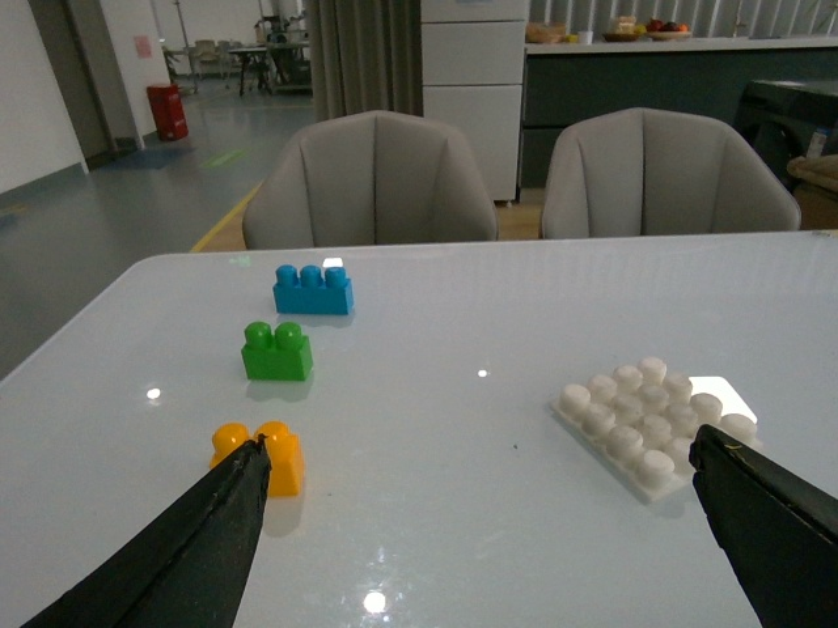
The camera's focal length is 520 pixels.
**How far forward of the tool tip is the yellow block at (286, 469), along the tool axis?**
approximately 214mm

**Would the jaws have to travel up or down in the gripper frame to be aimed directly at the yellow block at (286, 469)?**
down

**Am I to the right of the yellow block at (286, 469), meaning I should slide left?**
yes

